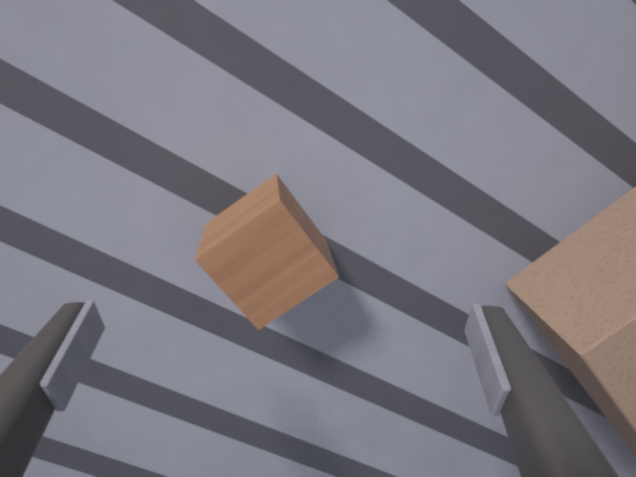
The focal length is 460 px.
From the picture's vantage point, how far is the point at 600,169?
219mm

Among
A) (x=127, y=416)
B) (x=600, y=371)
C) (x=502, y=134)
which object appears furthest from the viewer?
(x=127, y=416)

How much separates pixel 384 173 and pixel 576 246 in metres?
0.102

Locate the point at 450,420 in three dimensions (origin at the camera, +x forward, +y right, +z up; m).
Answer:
(0.269, 0.078, -0.108)

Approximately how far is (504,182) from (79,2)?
7.57 inches

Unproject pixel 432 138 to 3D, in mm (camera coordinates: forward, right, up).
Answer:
(204, 51, 45)

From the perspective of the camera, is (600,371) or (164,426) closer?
(600,371)

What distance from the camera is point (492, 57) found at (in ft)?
0.634

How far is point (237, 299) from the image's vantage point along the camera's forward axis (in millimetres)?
178

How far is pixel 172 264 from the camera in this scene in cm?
21.2

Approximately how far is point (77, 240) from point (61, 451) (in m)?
0.125

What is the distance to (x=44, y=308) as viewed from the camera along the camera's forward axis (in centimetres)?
21.3

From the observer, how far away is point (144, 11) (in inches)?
6.78

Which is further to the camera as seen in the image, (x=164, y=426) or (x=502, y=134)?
(x=164, y=426)

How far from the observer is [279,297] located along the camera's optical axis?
18.0 centimetres

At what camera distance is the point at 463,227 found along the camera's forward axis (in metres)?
0.222

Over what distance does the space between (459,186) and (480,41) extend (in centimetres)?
6.2

